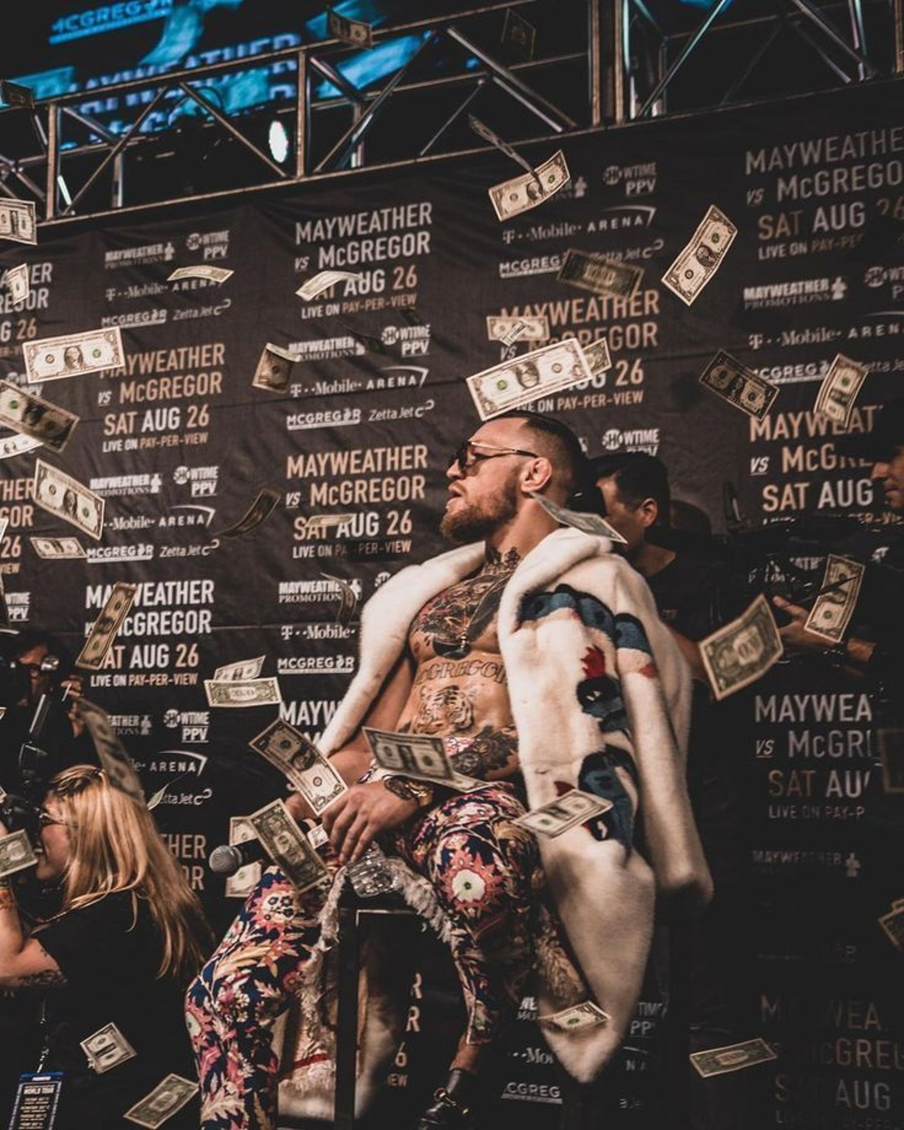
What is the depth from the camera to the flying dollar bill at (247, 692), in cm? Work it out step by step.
Opposite edges: (205, 695), (280, 692)
True size across the line of sight ≈ 22.4 cm
Size in the image = √((280 - 205)² + (695 - 692)²) = 75 px
Focal length ≈ 1310 px
Depth = focal length × true size / size in the image = 1310 × 22.4 / 75 = 391.3 cm
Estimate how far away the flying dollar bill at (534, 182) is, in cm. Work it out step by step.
Opposite edges: (493, 208), (568, 168)
True size across the line of sight ≈ 25.0 cm
Size in the image = √((568 - 493)² + (208 - 168)²) = 85 px
Depth = focal length × true size / size in the image = 1310 × 25.0 / 85 = 385.3 cm
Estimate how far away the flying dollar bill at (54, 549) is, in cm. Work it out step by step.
Opposite edges: (32, 548), (84, 548)
True size across the line of sight ≈ 16.7 cm
Size in the image = 84 - 32 = 52 px
Depth = focal length × true size / size in the image = 1310 × 16.7 / 52 = 420.7 cm
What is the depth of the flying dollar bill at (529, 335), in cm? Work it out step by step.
Opposite edges: (486, 328), (550, 329)
True size across the line of sight ≈ 18.3 cm
Size in the image = √((550 - 486)² + (329 - 328)²) = 64 px
Depth = focal length × true size / size in the image = 1310 × 18.3 / 64 = 374.6 cm
